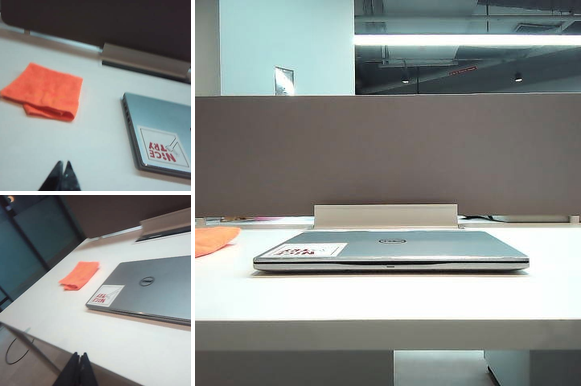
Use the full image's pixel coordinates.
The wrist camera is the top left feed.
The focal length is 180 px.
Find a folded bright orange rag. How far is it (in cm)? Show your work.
Location: (43, 92)
Edge pixels: (11, 83), (78, 103)
Size in pixels = √((78 - 11)² + (103 - 83)²) = 70 px
Actual size ≈ 16.3 cm
Depth = focal length × actual size / size in pixels = 180 × 16.3 / 70 = 41.9 cm
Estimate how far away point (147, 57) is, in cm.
73.1
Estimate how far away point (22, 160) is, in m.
0.285
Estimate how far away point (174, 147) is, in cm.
35.5
